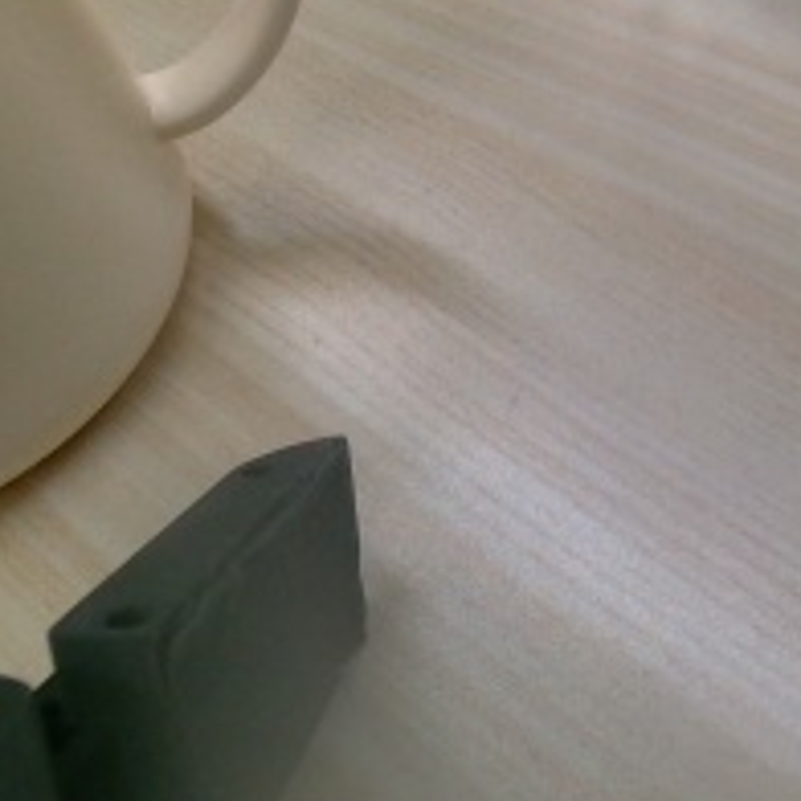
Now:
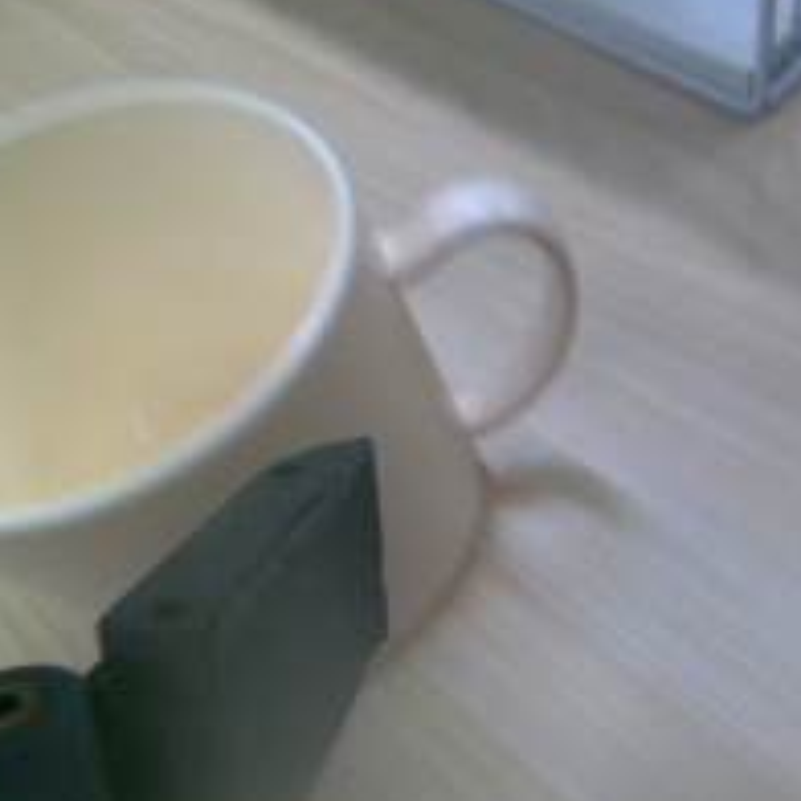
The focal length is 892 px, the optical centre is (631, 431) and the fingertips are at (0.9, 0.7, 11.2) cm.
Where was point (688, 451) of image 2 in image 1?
[546, 196]
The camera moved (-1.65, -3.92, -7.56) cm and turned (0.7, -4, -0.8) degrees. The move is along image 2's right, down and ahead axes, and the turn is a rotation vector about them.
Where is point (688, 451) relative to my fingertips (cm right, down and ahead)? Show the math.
Same point in image 1: (546, 196)
Lens distortion: small
Without the rotation = (546, 196) rotated by (-0.7, 4, 0.8) degrees = (612, 208)
Parallax in y = 208 - 451 = -243 px
Pixels from centre = 208 - 431 = -223 px
Depth = (focal length * move down - pixels from centre * move ahead) / parallax = (892 * (-3.92) - (-223) * (-7.56)) / (-243) = (-3496.64 - 1685.88) / (-243) = -5182.52 / (-243) = 21.3 cm
Right of the camera = (x - centre x) * depth / focal length = (688 - 631) * 21.3 / 892 = 1.4 cm
Down from the camera = (y - centre y) * depth / focal length = (451 - 431) * 21.3 / 892 = 0.5 cm
From the fingertips = (right, down, depth) - fingertips = (1.4, 0.5, 21.3) - (0.9, 0.7, 11.2) = (0.5, -0.2, 10.1) cm
Between the fingers? no
